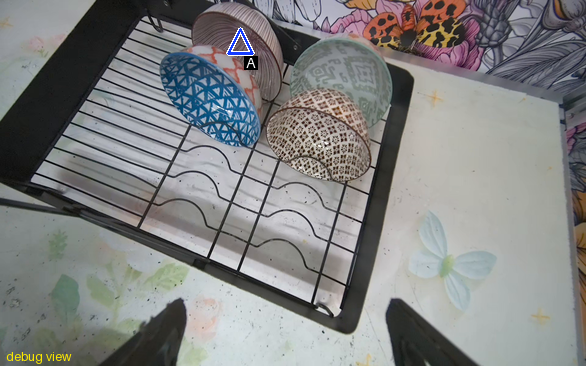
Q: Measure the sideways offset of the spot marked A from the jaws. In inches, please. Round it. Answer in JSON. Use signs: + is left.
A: {"left_in": 2}
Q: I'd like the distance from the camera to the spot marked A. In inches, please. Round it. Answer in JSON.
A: {"result_in": 11}
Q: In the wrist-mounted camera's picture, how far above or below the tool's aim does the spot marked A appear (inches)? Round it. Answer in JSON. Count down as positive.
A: {"down_in": -5}
